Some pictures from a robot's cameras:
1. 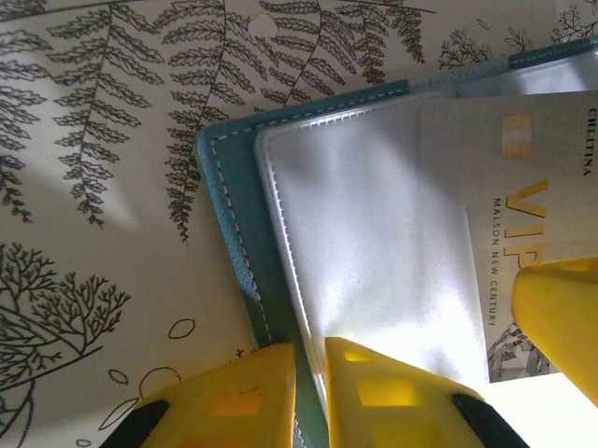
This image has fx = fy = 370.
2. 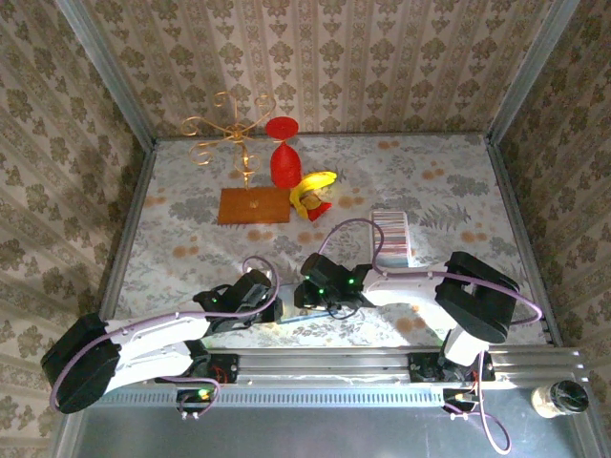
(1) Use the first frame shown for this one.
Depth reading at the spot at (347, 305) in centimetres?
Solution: 9.5 centimetres.
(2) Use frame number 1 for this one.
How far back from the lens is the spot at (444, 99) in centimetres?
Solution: 9.6 centimetres.
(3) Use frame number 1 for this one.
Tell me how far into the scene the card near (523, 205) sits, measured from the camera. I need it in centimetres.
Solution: 10.1 centimetres.
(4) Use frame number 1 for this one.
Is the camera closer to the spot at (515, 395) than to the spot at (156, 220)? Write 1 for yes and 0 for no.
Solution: 0
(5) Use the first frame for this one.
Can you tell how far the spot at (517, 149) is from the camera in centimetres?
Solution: 9.8 centimetres.
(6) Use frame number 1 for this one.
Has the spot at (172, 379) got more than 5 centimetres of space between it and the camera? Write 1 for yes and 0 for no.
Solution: 1
